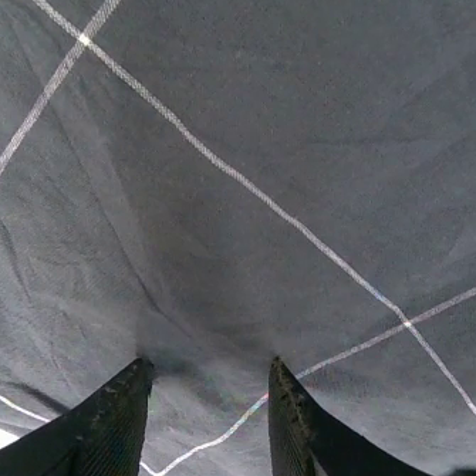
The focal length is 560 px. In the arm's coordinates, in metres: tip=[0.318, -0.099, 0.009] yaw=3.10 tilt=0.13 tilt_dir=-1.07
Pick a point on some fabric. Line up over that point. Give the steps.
Fabric: pixel (390, 174)
Going straight down, the gripper lands at: (204, 368)
Gap right in the image ≈ 0.035 m
Gap up in the image ≈ 0.065 m
Image right, in the arm's axes = (cos(yaw), sin(yaw)) = (cos(3.10), sin(3.10)) = (-0.999, 0.042)
Image up, in the arm's axes = (-sin(yaw), cos(yaw)) = (-0.042, -0.999)
Move = gap right · image right + gap up · image up = 0.035 · (-0.999, 0.042) + 0.065 · (-0.042, -0.999) = (-0.038, -0.063) m
Target = tip + move = (0.318, -0.099) + (-0.038, -0.063) = (0.280, -0.162) m
Distance to move = √((-0.038)² + (-0.063)²) = 0.074 m
Lined up before the move (within 0.02 m)? 0.074 ≥ 0.02, so no
